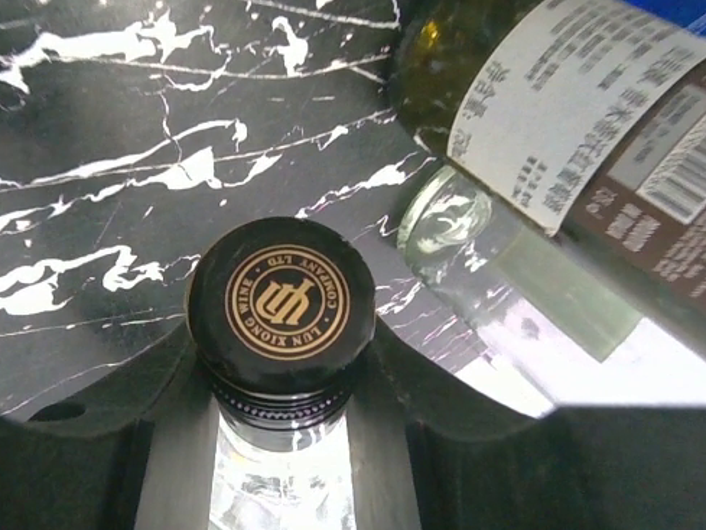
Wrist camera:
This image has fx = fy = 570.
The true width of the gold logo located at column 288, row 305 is 2.3 cm.
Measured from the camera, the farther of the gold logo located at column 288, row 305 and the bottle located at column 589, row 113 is the bottle.
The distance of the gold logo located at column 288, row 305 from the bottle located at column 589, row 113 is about 10.4 cm.
